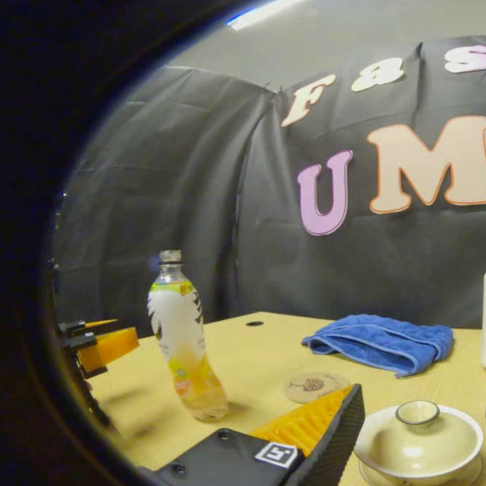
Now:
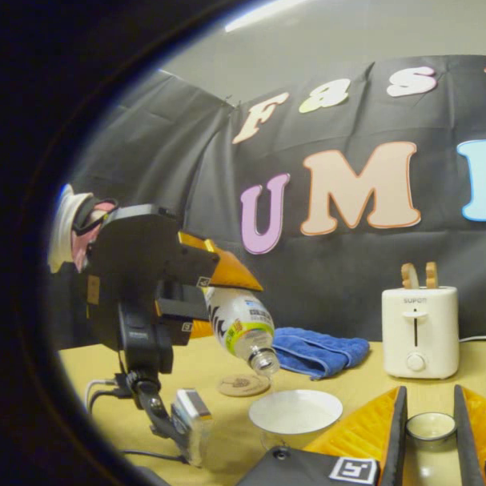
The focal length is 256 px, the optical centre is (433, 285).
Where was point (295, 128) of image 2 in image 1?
[350, 106]
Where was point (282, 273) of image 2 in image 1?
[348, 255]
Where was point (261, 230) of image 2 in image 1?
[323, 210]
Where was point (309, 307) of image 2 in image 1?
[381, 291]
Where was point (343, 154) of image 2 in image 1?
[411, 129]
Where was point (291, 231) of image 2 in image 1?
[359, 210]
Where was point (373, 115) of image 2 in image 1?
[436, 91]
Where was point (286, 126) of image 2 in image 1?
[340, 104]
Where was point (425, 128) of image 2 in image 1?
out of view
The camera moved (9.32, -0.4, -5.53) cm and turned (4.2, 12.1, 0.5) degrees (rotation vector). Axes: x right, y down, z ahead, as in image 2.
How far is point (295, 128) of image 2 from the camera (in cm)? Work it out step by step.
Match in image 1: (350, 106)
Lens distortion: too large to triangulate
Estimated depth: about 81.7 cm
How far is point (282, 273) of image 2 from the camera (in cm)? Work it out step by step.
Match in image 1: (348, 255)
Lens distortion: too large to triangulate
Estimated depth: about 82.3 cm
